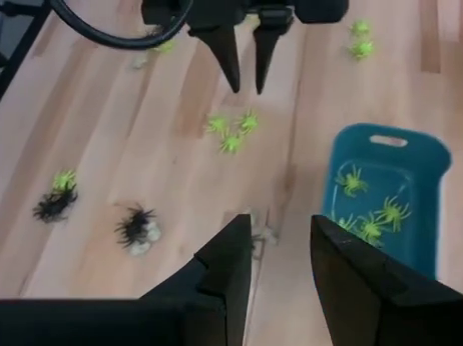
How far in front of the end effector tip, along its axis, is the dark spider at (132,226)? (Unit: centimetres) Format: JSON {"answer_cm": 19.9}
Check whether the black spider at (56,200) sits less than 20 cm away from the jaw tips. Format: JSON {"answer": false}
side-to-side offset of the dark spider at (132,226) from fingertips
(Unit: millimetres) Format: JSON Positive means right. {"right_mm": -138}
